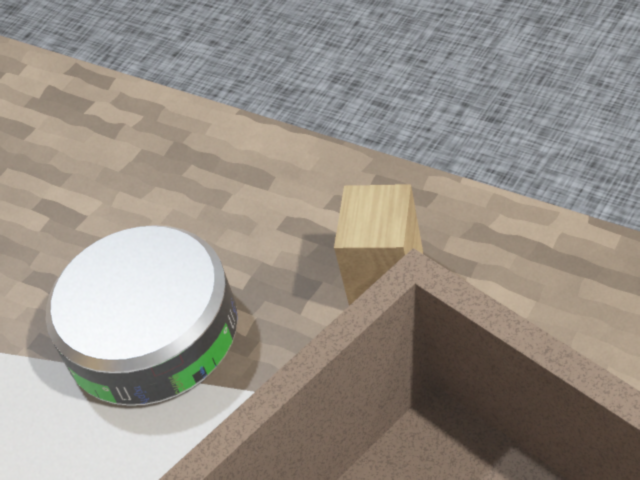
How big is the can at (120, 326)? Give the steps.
Real size ~ 8.2 cm
Edge pixels: (61, 356), (225, 274)
Apparent size = sqrt((225 - 61)**2 + (356 - 274)**2) = 183 px
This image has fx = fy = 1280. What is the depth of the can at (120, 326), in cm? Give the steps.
Depth = focal length * real size / apparent size = 1280 * 8.2 / 183 = 57.4 cm
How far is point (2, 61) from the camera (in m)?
0.771
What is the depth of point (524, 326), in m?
0.485
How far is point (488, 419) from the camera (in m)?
0.542
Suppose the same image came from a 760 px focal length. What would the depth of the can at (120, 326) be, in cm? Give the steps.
Depth = focal length * real size / apparent size = 760 * 8.2 / 183 = 34.1 cm
